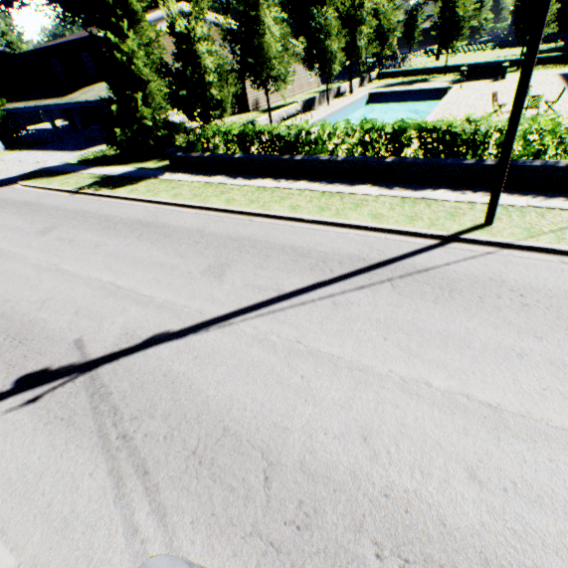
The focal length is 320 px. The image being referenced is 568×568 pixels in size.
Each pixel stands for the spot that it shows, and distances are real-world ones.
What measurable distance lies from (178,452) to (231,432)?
73 centimetres

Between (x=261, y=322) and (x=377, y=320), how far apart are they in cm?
221

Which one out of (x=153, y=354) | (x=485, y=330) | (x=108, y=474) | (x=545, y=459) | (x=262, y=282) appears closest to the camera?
(x=545, y=459)

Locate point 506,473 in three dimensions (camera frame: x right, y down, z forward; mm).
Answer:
(2563, 2178, 3575)

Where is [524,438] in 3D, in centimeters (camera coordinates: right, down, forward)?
(298, 190, 384)

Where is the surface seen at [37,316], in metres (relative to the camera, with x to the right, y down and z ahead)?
(-5.60, 0.74, 7.52)

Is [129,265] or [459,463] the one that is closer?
[459,463]

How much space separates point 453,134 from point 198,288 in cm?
901

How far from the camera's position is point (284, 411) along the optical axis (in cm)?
465

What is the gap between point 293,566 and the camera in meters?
3.27

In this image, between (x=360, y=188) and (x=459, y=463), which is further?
(x=360, y=188)

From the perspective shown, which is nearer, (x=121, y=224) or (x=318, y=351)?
(x=318, y=351)

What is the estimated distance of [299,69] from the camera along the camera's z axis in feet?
111

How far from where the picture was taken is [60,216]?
42.4 ft

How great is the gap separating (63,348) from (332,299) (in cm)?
543

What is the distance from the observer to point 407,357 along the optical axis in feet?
16.6

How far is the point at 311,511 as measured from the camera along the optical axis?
361 centimetres

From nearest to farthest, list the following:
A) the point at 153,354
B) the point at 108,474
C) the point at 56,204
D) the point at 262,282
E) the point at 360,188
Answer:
the point at 108,474 → the point at 153,354 → the point at 262,282 → the point at 360,188 → the point at 56,204

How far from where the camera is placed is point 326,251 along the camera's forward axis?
8.02m

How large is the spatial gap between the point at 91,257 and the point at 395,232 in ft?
28.6

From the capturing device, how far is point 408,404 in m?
4.43

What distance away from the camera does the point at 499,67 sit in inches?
1079

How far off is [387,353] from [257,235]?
5.42 meters
